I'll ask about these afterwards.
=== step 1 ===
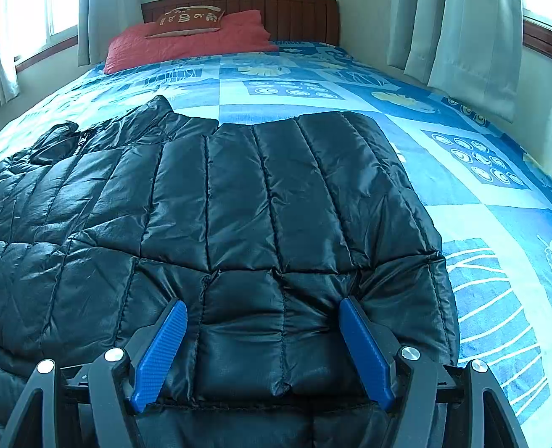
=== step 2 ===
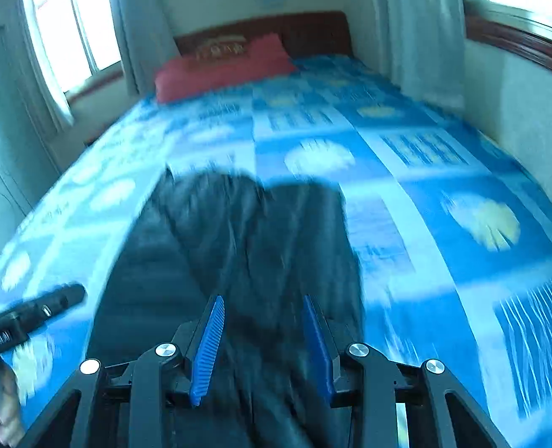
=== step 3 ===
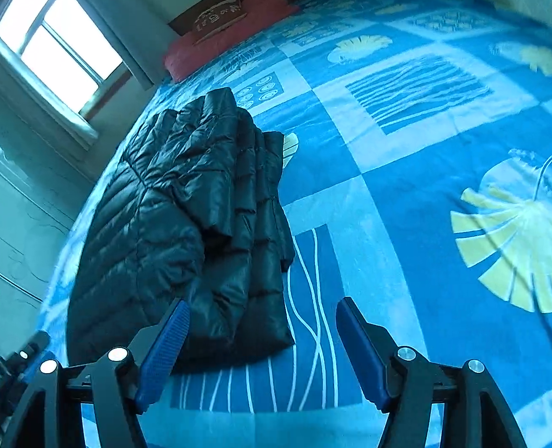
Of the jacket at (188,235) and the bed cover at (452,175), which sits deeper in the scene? the bed cover
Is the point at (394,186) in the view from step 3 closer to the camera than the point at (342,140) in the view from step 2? yes
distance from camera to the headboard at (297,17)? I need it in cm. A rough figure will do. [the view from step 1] 117 cm
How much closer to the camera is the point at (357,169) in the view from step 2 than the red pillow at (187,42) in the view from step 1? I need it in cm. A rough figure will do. 44 cm
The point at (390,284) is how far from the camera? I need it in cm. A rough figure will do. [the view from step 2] 28 cm
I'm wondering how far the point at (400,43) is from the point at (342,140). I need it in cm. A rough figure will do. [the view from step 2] 46 cm
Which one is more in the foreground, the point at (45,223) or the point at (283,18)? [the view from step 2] the point at (45,223)
